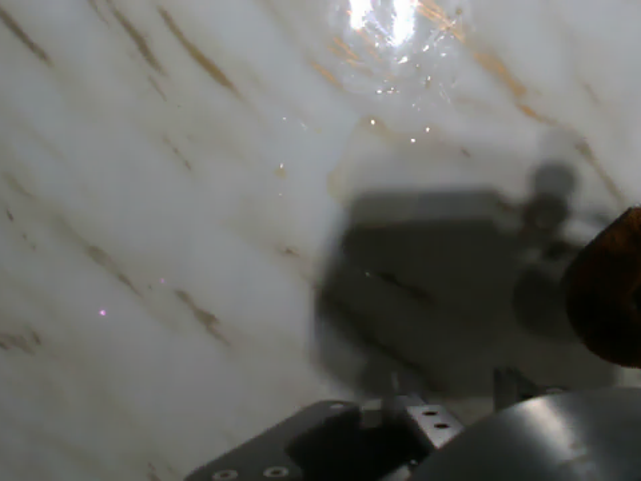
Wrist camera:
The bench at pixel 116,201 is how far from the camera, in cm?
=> 43.3
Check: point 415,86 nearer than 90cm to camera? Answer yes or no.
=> Yes.
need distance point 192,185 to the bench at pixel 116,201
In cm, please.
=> 5.6
